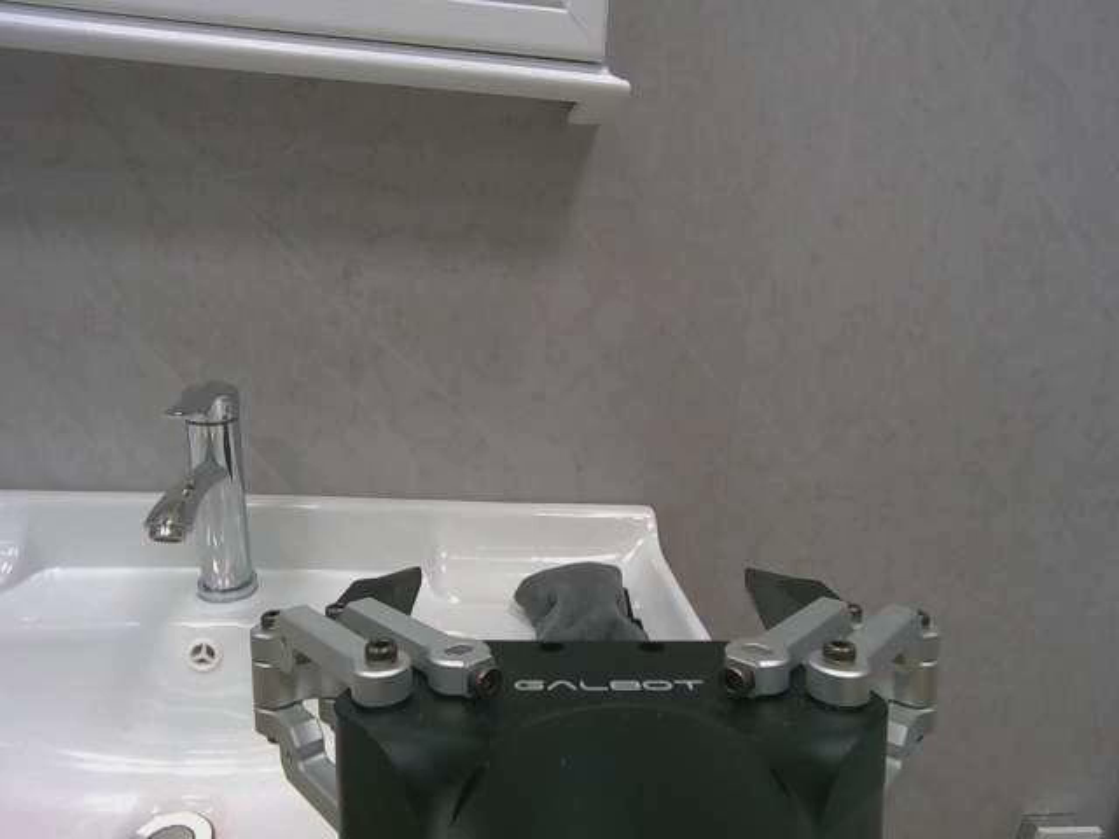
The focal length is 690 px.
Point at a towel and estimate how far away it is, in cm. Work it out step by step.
Pixel: (569, 609)
Edges: (516, 603), (630, 600)
Size in the image = √((630 - 516)² + (603 - 600)²) = 114 px
Real size ≈ 9.8 cm
Distance = focal length × real size / size in the image = 690 × 9.8 / 114 = 59.3 cm
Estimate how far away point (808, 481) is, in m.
0.73
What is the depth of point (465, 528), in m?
0.67
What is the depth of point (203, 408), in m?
0.55
